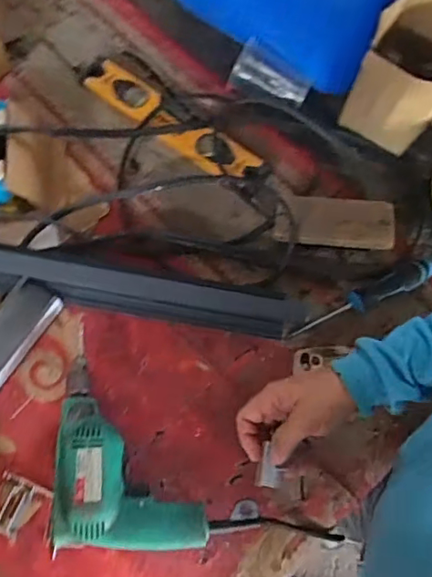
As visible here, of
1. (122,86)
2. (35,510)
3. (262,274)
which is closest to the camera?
(35,510)

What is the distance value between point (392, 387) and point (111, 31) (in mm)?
640

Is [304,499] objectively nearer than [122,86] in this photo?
Yes

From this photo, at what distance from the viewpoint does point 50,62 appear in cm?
78.6

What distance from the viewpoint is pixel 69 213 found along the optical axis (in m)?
0.691

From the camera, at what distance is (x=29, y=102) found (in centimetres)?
75.6

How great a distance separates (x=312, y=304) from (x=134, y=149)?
1.042ft

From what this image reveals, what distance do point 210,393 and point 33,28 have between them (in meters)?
0.596

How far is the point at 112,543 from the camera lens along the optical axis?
55.7 cm

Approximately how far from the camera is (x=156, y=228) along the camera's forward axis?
71.5 cm

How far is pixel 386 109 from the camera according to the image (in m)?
0.653

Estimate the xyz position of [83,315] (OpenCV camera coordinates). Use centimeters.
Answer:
(-16.0, 3.3, 66.9)

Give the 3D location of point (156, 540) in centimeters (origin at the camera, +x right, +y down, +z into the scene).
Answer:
(-6.0, 25.5, 56.4)

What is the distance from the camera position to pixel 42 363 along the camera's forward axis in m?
0.658

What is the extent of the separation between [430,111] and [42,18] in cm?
57.0

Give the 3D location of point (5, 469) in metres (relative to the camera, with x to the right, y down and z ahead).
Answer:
(-0.228, 0.197, 0.603)

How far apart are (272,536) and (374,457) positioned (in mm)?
143

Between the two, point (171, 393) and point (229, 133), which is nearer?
point (171, 393)

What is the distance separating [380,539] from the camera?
43.6 centimetres

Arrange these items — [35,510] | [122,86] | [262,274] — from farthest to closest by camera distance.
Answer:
[122,86] > [262,274] > [35,510]

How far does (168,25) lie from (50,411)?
588 millimetres

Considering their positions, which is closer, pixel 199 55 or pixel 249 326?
pixel 249 326

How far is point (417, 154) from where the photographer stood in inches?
31.03
